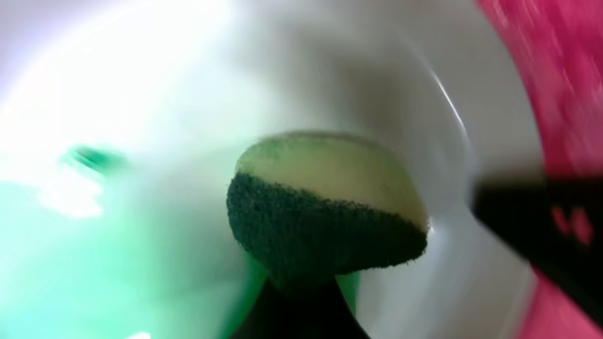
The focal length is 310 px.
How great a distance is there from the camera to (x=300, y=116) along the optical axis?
9.2 centimetres

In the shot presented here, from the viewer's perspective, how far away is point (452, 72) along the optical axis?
4.21 inches

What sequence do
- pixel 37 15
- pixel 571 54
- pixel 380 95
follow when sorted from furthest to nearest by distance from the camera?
pixel 571 54
pixel 380 95
pixel 37 15

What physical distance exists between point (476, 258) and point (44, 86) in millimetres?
158

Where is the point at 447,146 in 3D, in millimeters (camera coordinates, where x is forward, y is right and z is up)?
(111, 53, 9)

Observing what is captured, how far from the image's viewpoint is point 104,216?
82 mm

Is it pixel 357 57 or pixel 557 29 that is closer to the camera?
pixel 357 57

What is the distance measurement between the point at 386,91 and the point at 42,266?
0.111m

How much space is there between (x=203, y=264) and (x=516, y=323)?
0.150 m

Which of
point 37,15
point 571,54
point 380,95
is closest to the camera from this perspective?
point 37,15

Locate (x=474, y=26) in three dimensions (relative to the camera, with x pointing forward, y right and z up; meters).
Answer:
(0.106, 0.061, 0.051)

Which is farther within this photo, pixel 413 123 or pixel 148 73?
pixel 413 123

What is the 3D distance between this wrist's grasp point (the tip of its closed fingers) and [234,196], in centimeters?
3.3

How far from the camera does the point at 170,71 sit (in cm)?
8.0

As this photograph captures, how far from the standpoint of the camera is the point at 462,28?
0.345 feet

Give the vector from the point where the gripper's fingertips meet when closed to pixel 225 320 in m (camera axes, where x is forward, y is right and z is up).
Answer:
(0.006, -0.024, -0.016)

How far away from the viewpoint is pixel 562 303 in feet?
0.503

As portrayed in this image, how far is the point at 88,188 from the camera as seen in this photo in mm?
79

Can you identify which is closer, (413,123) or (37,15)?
(37,15)

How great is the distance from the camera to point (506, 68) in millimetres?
114

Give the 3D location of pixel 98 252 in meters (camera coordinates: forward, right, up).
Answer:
(0.084, -0.056, -0.023)

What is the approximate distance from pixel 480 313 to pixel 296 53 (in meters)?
0.136

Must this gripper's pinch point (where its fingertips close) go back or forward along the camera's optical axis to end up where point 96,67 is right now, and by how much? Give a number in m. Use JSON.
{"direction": "back", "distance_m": 0.019}

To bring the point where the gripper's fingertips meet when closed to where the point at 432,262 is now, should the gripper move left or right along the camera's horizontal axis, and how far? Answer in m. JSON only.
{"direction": "right", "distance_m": 0.053}

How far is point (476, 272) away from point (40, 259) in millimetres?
154

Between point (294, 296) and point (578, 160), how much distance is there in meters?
0.144

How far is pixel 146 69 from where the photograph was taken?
0.258 ft
